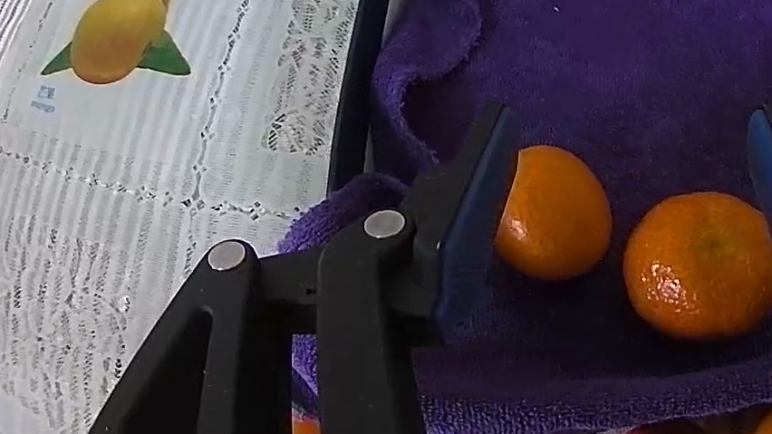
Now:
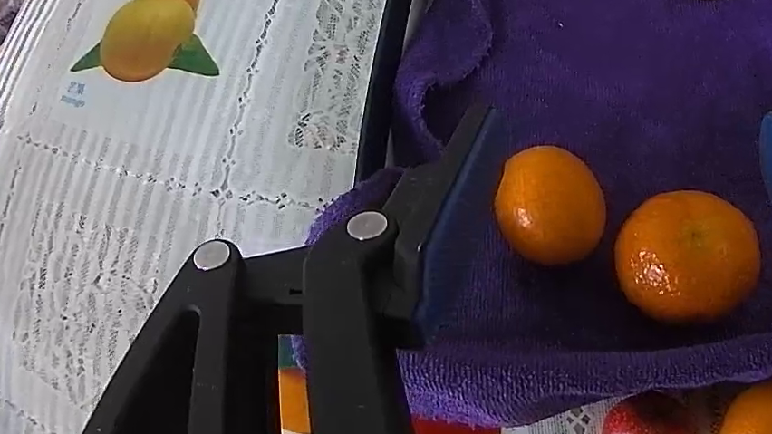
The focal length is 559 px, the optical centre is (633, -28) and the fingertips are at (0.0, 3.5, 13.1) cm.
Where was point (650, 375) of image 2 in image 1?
[668, 406]
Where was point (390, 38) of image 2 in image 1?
[368, 28]
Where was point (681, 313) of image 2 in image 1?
[701, 331]
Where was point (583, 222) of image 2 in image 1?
[585, 230]
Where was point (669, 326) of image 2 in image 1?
[687, 346]
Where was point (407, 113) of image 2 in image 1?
[386, 111]
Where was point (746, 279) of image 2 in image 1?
[769, 291]
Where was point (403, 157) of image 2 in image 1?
[383, 160]
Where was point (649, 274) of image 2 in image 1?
[663, 289]
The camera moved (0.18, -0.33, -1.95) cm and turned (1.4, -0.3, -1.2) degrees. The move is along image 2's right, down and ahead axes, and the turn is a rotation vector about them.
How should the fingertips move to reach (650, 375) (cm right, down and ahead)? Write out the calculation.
Match in image 1: (668, 406)
Lens distortion: too large to triangulate
Depth ~ 10.8 cm
Right of the camera ~ 0.4 cm
Down from the camera ~ 9.6 cm
Offset = (right, down, depth) - fingertips = (0.4, 9.6, 10.8) - (0.0, 3.5, 13.1) = (0.4, 6.1, -2.3) cm
Between the fingers? no
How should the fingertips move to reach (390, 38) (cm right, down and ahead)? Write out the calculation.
Match in image 1: (368, 28)
Lens distortion: too large to triangulate
Depth ~ 17.0 cm
Right of the camera ~ -7.9 cm
Down from the camera ~ 2.2 cm
Offset = (right, down, depth) - fingertips = (-7.9, 2.2, 17.0) - (0.0, 3.5, 13.1) = (-7.9, -1.3, 3.9) cm
Between the fingers? no
